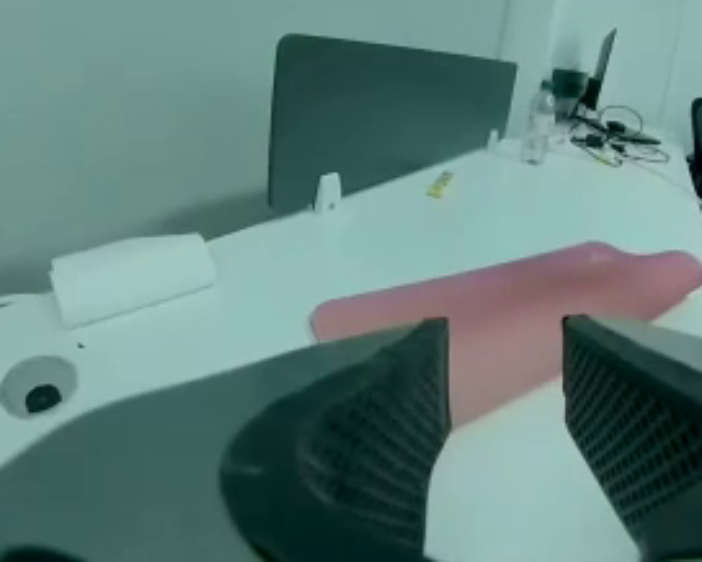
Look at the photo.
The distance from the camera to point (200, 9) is 0.571m.
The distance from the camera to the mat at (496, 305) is 0.398m.
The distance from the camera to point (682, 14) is 1.292m.
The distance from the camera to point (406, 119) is 0.664m.
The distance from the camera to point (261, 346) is 0.382m.
